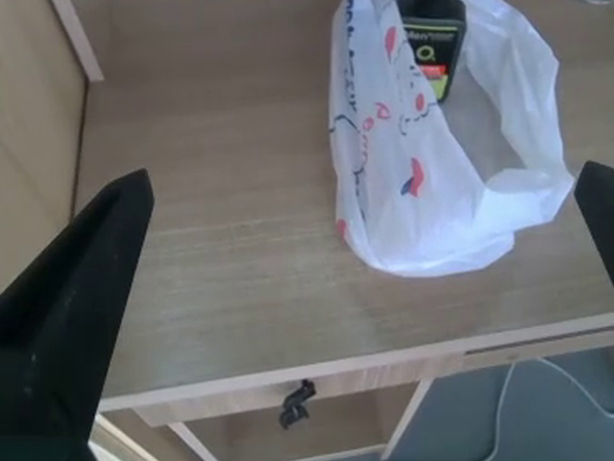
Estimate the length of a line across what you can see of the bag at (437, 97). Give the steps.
Real size ~ 20.7 cm
Edge pixels: (329, 107), (553, 88)
Size in pixels = sqrt((553 - 329)**2 + (107 - 88)**2) = 225 px
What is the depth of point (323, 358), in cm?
40.4
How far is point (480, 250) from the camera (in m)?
0.382
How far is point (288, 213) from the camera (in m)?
0.474
